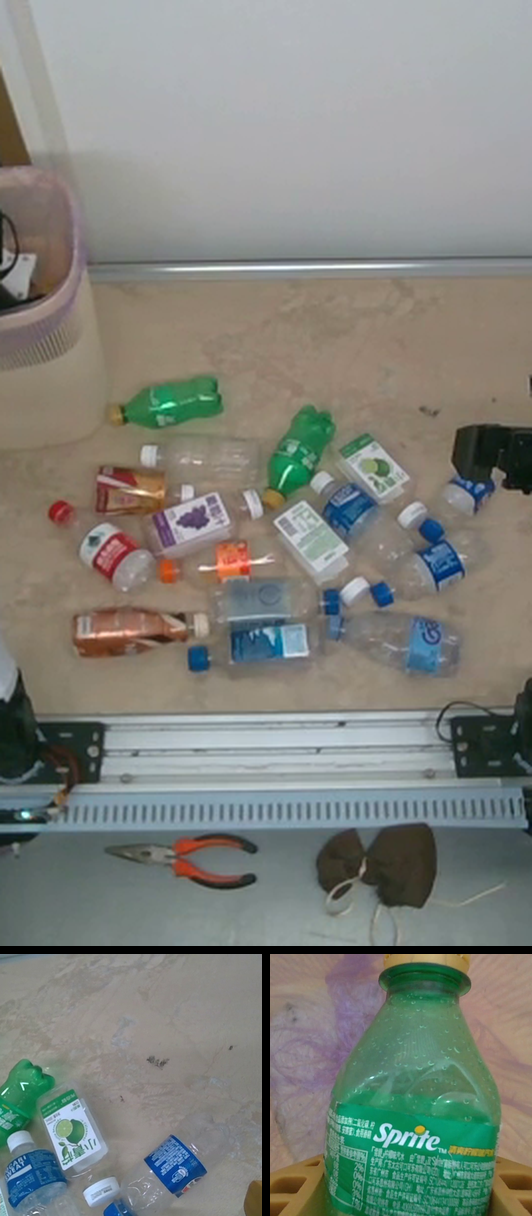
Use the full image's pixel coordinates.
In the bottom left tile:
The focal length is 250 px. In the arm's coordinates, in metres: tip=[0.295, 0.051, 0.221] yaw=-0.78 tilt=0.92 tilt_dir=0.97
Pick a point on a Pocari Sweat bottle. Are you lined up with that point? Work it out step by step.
Pocari Sweat bottle: at (35, 1182)
Spot straight below the gripper: (161, 1205)
Error right in the image ~ -0.131 m
Error up in the image ~ 0.023 m
Image right, in the arm's axes = (cos(yaw), sin(yaw)) = (cos(-0.78), sin(-0.78)) = (0.711, -0.703)
Image up, in the arm's axes = (-sin(yaw), cos(yaw)) = (0.703, 0.711)
Move = error right * image right + error up * image up = -0.131 * (0.711, -0.703) + 0.023 * (0.703, 0.711) = (-0.077, 0.108) m
New position = tip + move = (0.295, 0.051) + (-0.077, 0.108) = (0.218, 0.159) m
Length of the move = sqrt((-0.077)**2 + 0.108**2) = 0.133 m
Lined up (within 0.02 m)? 0.133 >= 0.02, so no
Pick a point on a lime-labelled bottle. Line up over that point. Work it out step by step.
Lime-labelled bottle: at (70, 1132)
Spot straight below the gripper: (161, 1205)
Error right in the image ~ -0.103 m
Error up in the image ~ 0.083 m
Image right, in the arm's axes = (cos(yaw), sin(yaw)) = (cos(-0.78), sin(-0.78)) = (0.711, -0.703)
Image up, in the arm's axes = (-sin(yaw), cos(yaw)) = (0.703, 0.711)
Move = error right * image right + error up * image up = -0.103 * (0.711, -0.703) + 0.083 * (0.703, 0.711) = (-0.015, 0.131) m
New position = tip + move = (0.295, 0.051) + (-0.015, 0.131) = (0.280, 0.182) m
Length of the move = sqrt((-0.015)**2 + 0.131**2) = 0.132 m
Lined up already (within 0.02 m)? 0.132 >= 0.02, so no
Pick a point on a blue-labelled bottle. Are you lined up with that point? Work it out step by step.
Blue-labelled bottle: at (170, 1173)
Spot straight below the gripper: (161, 1205)
Error right in the image ~ 0.012 m
Error up in the image ~ 0.029 m
Image right, in the arm's axes = (cos(yaw), sin(yaw)) = (cos(-0.78), sin(-0.78)) = (0.711, -0.703)
Image up, in the arm's axes = (-sin(yaw), cos(yaw)) = (0.703, 0.711)
Move = error right * image right + error up * image up = 0.012 * (0.711, -0.703) + 0.029 * (0.703, 0.711) = (0.029, 0.012) m
New position = tip + move = (0.295, 0.051) + (0.029, 0.012) = (0.324, 0.063) m
Length of the move = sqrt(0.029**2 + 0.012**2) = 0.031 m
Lined up (within 0.02 m)? 0.031 >= 0.02, so no
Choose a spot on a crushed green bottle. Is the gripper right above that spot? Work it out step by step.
Crushed green bottle: at (8, 1110)
Spot straight below the gripper: (161, 1205)
Error right in the image ~ -0.189 m
Error up in the image ~ 0.114 m
Image right, in the arm's axes = (cos(yaw), sin(yaw)) = (cos(-0.78), sin(-0.78)) = (0.711, -0.703)
Image up, in the arm's axes = (-sin(yaw), cos(yaw)) = (0.703, 0.711)
Move = error right * image right + error up * image up = -0.189 * (0.711, -0.703) + 0.114 * (0.703, 0.711) = (-0.054, 0.214) m
New position = tip + move = (0.295, 0.051) + (-0.054, 0.214) = (0.241, 0.265) m
Length of the move = sqrt((-0.054)**2 + 0.214**2) = 0.221 m
Lined up (within 0.02 m)? 0.221 >= 0.02, so no
